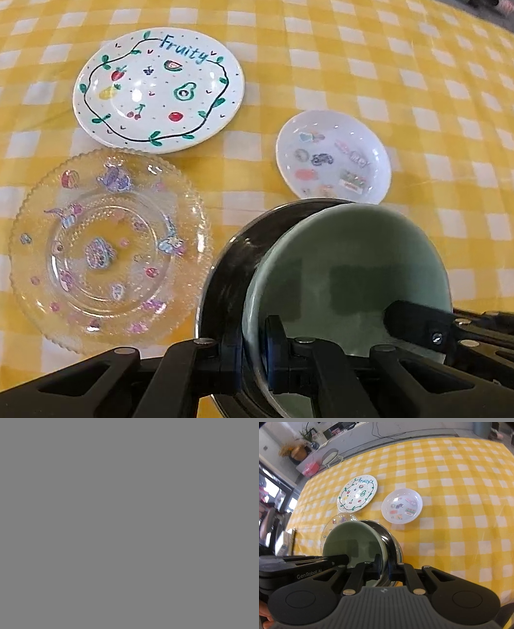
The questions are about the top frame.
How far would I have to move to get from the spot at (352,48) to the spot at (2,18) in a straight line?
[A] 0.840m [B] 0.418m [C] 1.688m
B
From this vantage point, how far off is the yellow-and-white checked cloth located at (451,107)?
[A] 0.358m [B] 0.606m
A
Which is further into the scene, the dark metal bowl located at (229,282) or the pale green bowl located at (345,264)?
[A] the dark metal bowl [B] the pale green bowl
B
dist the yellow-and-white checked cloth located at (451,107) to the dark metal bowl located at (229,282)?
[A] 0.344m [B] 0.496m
A
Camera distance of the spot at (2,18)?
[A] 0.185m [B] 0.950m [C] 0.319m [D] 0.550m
C
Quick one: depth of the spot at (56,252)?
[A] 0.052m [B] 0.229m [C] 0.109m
B
